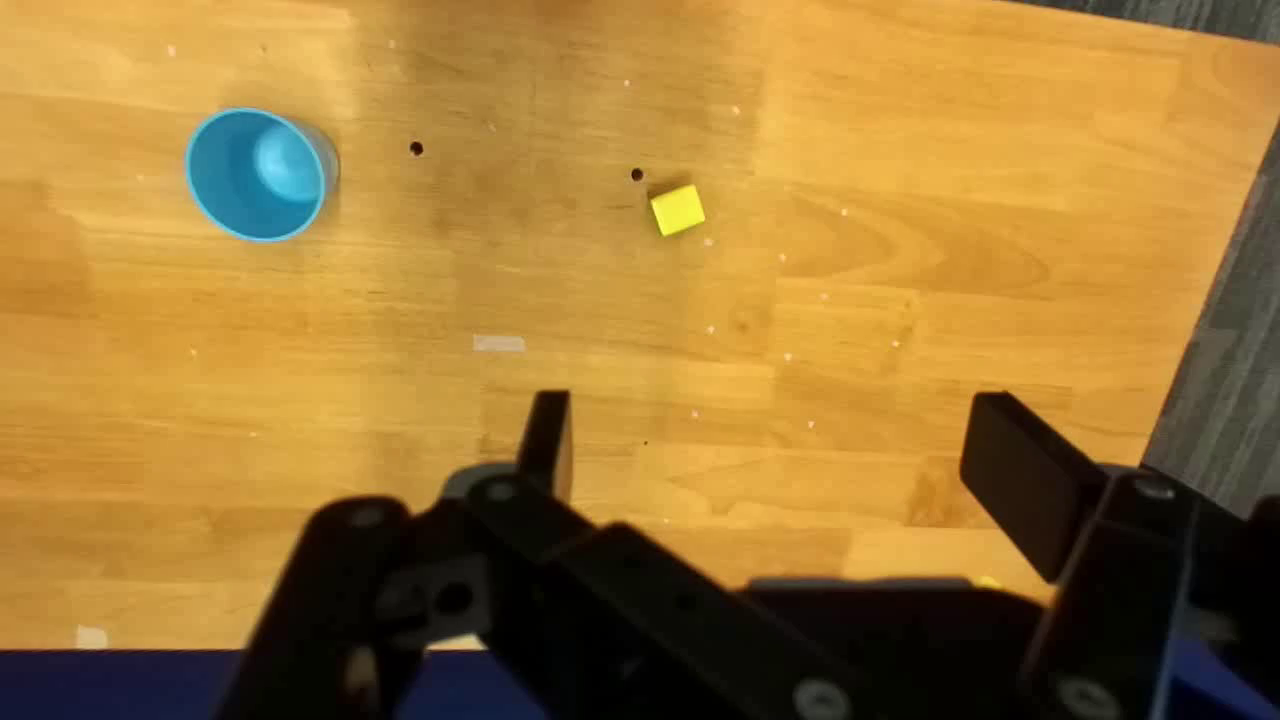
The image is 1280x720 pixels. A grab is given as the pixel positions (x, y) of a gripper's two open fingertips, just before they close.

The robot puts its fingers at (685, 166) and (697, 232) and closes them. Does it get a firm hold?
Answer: Yes

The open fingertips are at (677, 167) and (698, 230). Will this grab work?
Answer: Yes

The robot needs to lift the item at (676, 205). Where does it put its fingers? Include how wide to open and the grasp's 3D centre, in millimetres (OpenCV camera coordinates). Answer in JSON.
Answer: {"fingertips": [[639, 217], [706, 193]], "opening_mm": 54, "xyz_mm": [22, -119, 556]}

